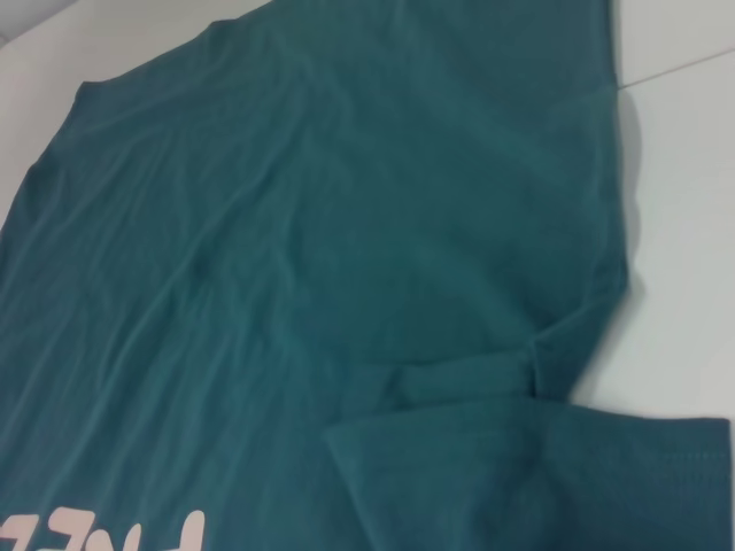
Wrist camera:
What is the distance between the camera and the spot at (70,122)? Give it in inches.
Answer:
Approximately 26.9 in
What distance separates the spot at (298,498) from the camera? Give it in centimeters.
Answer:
Approximately 27.7 cm
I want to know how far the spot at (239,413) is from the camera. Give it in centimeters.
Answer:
Approximately 32.4 cm
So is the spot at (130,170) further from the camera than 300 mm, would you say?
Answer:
Yes
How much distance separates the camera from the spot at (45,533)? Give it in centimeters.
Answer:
Approximately 34.4 cm
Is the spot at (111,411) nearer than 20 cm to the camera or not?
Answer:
No
